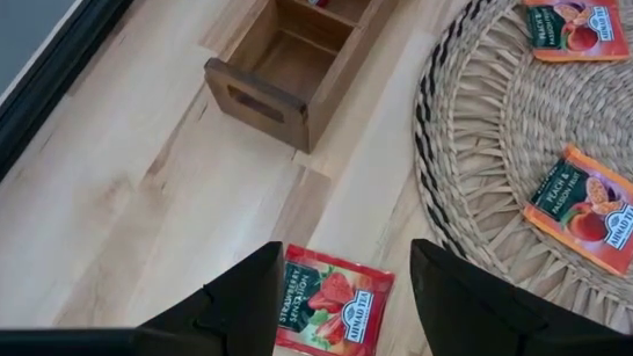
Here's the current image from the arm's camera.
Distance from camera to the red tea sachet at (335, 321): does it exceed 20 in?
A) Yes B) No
B

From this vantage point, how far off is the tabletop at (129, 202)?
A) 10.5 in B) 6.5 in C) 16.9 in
A

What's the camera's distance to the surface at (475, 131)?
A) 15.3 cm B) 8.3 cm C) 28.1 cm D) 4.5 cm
C

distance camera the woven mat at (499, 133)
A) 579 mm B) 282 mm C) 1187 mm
B

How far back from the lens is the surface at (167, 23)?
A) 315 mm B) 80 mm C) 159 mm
A

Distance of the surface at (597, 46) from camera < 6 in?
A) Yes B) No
B

